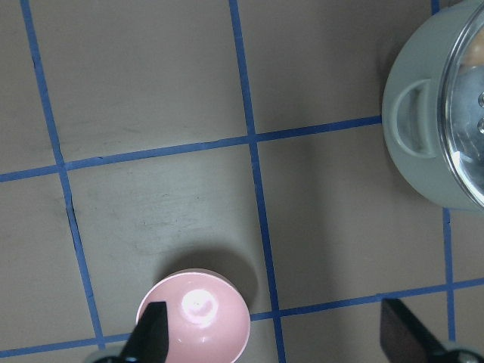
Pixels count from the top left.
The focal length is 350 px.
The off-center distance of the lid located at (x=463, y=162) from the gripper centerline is 187 mm to the right.
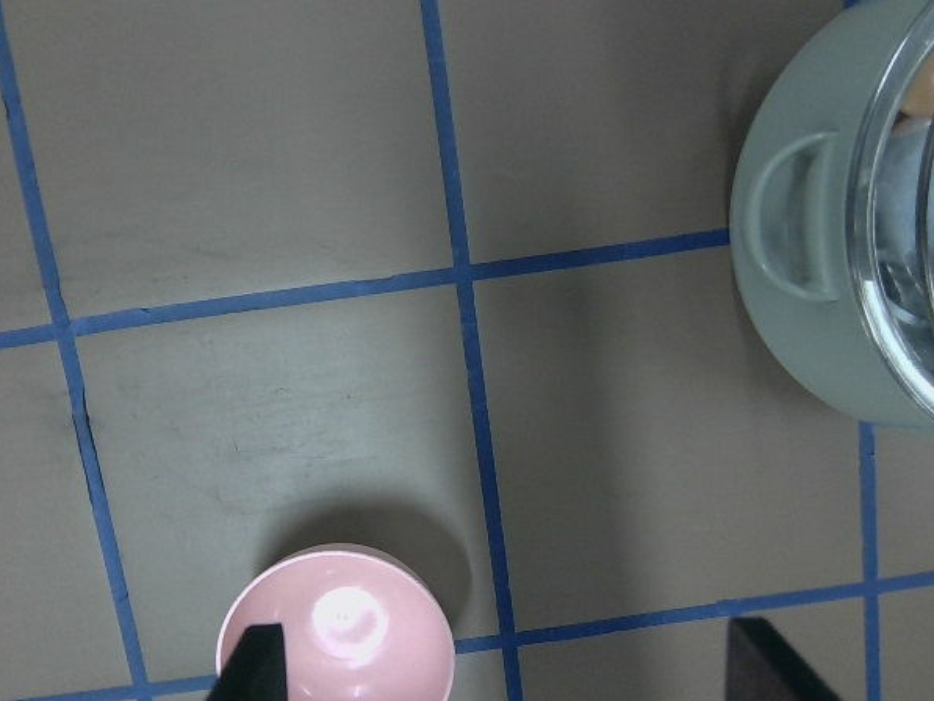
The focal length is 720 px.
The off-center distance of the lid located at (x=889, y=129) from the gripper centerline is 172 mm to the right.
